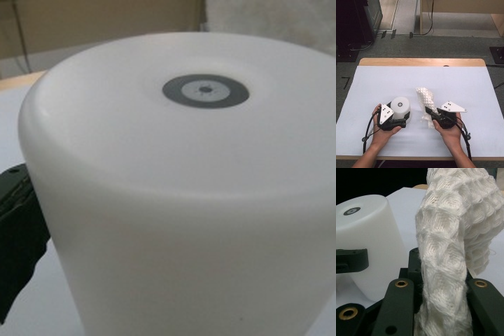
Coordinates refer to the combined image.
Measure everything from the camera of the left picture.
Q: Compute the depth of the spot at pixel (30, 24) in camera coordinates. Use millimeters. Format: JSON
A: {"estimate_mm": 1344}
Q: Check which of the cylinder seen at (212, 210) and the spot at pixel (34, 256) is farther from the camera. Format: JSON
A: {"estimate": "spot at pixel (34, 256)"}
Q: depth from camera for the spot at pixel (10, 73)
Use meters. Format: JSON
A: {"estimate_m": 1.44}
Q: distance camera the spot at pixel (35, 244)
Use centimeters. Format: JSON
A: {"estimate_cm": 8}
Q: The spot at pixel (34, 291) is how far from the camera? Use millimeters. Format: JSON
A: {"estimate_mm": 156}
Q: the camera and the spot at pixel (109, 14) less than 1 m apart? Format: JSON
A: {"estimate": false}
